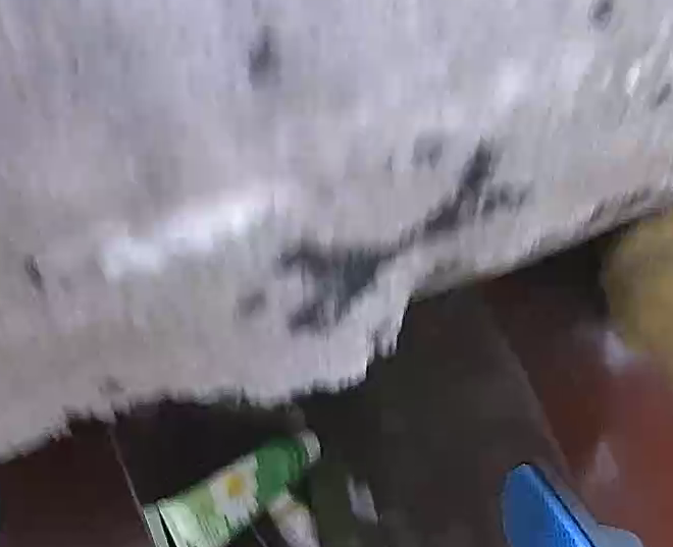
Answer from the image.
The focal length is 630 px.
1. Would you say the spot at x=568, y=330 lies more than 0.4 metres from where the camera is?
yes
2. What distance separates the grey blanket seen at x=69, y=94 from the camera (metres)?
Somewhere near 0.096 metres.
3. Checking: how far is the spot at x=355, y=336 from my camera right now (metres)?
Roughly 0.214 metres.
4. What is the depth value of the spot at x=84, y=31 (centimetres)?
Close to 8.9 centimetres.
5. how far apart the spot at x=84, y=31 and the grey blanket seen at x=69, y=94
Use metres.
Roughly 0.012 metres in a straight line.
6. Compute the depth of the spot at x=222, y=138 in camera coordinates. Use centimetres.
12.2 centimetres from the camera.
